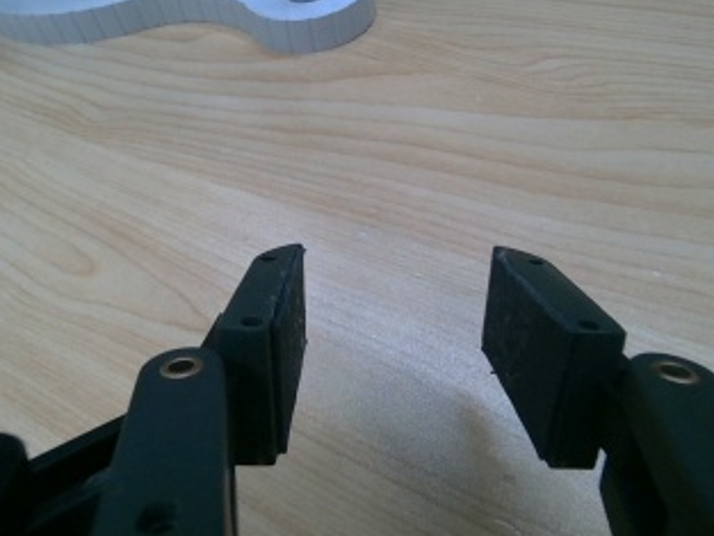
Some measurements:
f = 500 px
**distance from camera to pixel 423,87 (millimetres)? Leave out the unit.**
195

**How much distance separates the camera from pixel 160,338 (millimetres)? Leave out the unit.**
139

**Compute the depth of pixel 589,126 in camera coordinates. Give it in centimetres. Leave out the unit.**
17

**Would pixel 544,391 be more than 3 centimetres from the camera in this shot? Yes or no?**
Yes

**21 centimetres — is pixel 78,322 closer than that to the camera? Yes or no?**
Yes

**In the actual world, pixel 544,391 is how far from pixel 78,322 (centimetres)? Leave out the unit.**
13

